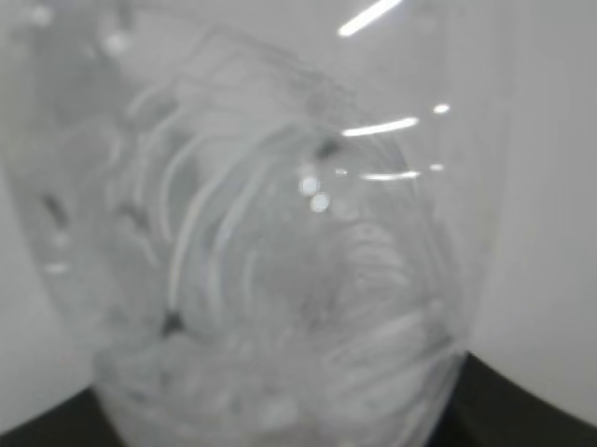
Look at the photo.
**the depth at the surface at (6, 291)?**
Its depth is about 27.5 cm.

